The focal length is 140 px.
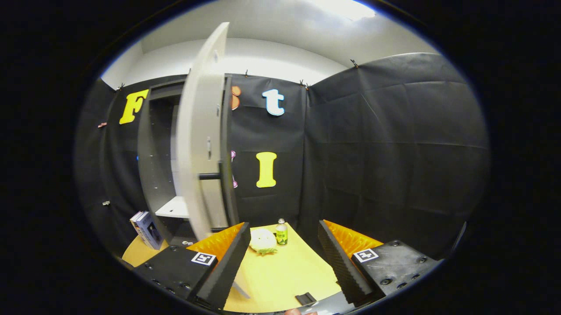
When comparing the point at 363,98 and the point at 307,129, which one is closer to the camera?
the point at 363,98

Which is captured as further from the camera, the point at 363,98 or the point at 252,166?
the point at 252,166

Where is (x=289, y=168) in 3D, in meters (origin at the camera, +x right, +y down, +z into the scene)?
(0.043, 0.048, 1.107)

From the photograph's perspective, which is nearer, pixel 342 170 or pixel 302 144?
pixel 342 170

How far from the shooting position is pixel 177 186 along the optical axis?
665 millimetres

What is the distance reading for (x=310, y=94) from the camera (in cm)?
107.0

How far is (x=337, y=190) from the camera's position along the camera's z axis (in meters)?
0.87

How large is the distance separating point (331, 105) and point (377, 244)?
998 mm

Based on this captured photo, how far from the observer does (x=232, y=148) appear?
36.22 inches

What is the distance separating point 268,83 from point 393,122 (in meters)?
0.93

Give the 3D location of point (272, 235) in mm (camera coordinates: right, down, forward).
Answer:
(-64, 463, 706)

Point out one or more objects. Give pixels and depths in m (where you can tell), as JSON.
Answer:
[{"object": "bottle", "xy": [282, 232], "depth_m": 0.676}, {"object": "shoe cabinet", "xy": [158, 166]}]

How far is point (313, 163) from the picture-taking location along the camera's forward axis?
1084 mm

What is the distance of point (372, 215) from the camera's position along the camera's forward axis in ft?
2.04

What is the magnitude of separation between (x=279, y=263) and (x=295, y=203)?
0.66 metres

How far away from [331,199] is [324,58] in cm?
170.9

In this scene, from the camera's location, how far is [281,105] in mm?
1024

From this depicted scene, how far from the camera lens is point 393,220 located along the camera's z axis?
509mm
